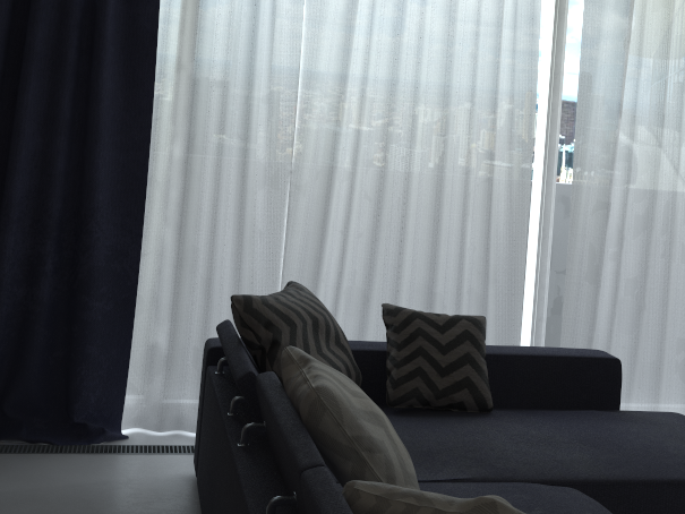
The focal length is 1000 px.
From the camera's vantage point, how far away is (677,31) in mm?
4584

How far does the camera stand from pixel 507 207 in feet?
14.9

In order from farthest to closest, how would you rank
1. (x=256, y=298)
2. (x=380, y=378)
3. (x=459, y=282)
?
(x=459, y=282), (x=380, y=378), (x=256, y=298)

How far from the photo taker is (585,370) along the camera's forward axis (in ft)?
13.1

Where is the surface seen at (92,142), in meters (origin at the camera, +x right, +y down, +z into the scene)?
(-1.01, -0.46, 4.08)

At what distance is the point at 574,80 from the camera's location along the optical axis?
4722mm

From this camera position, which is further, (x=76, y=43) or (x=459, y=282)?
(x=459, y=282)

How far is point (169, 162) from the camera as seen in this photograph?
14.0 ft

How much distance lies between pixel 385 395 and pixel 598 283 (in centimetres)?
130

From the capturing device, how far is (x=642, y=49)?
14.9 feet

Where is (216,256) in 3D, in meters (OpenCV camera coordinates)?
(-0.53, -0.01, 4.32)

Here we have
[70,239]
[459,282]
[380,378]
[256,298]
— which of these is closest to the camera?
[256,298]

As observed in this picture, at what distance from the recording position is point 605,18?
451cm

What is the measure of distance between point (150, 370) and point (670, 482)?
2.18 meters

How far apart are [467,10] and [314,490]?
2.99 meters

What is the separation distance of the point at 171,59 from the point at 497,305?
1822 mm

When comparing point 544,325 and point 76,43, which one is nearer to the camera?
point 76,43

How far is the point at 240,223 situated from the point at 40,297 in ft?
2.74

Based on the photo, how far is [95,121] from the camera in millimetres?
4064

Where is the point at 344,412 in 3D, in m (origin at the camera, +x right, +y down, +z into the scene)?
(0.01, 0.35, 2.38)

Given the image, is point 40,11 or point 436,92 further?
point 436,92

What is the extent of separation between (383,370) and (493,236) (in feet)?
3.36

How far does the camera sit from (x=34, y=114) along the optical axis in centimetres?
403
